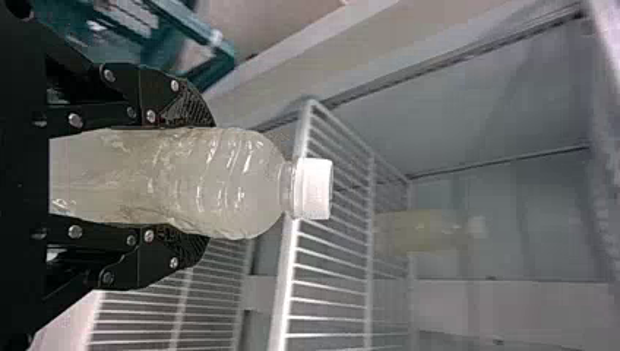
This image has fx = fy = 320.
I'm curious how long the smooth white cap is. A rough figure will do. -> About 29 millimetres
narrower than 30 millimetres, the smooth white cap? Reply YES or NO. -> YES
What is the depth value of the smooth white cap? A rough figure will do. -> About 150 millimetres
